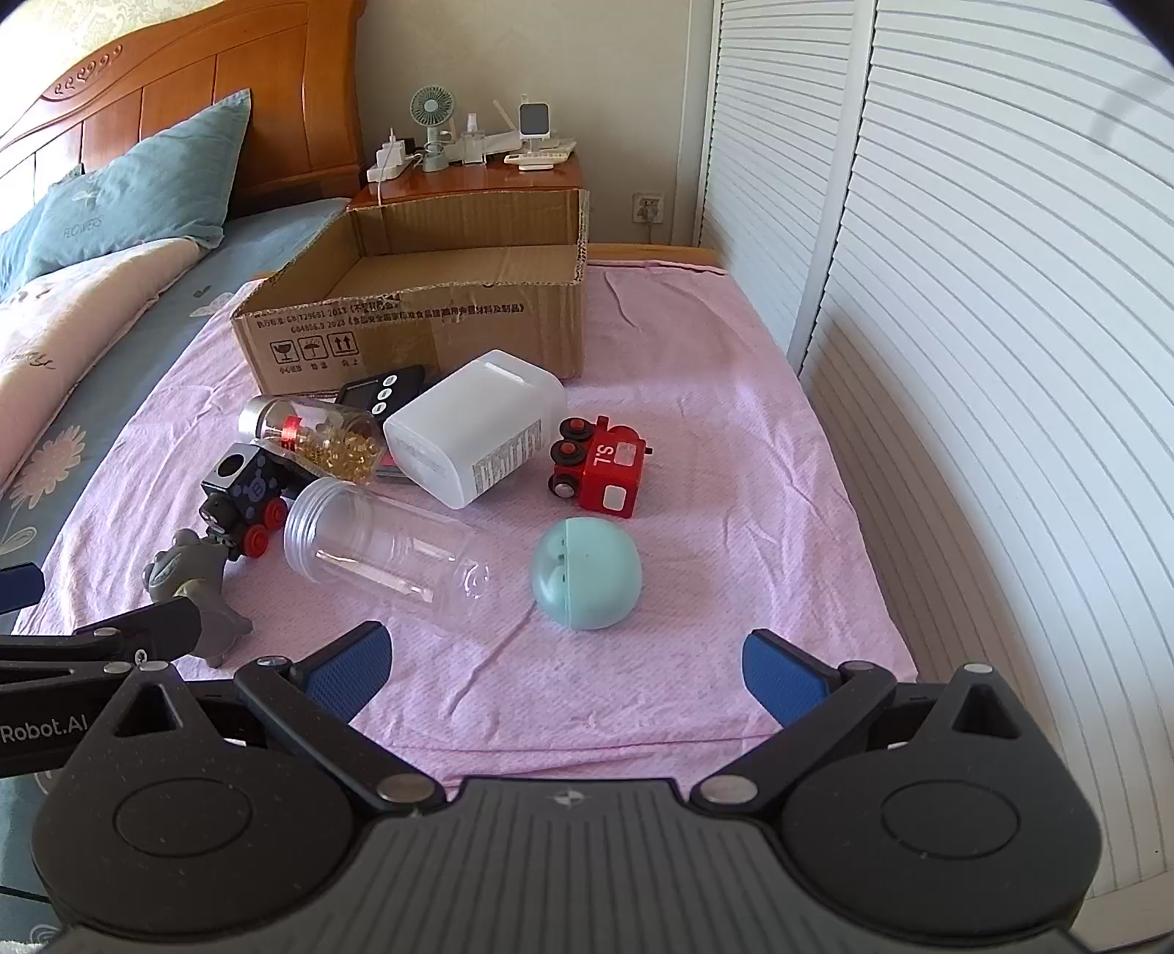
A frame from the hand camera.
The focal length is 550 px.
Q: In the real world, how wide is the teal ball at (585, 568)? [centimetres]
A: 5.1
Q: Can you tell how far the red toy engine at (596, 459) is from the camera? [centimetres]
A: 28.3
